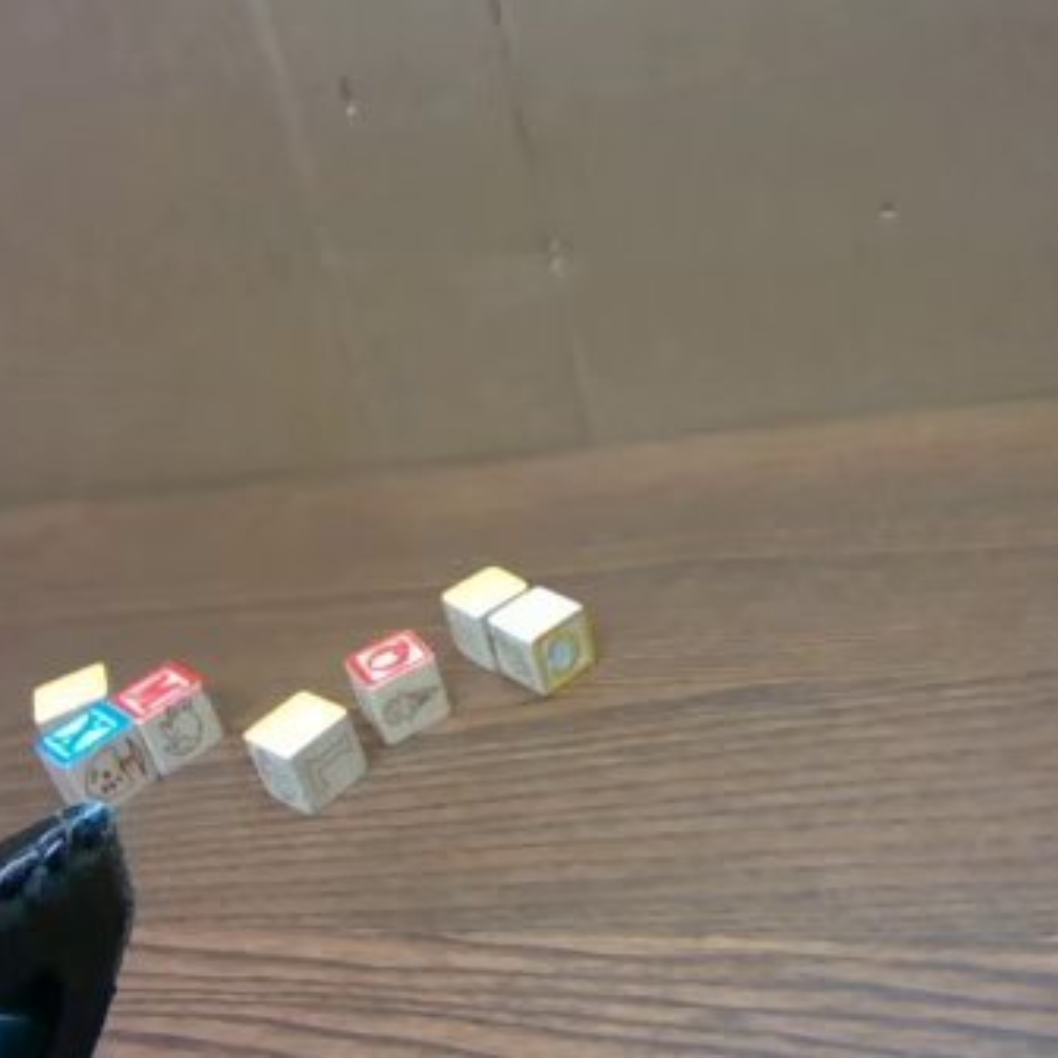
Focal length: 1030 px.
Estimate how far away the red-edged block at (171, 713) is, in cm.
44.9
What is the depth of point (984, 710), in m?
0.375
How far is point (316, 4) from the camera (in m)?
0.571
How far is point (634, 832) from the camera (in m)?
0.355
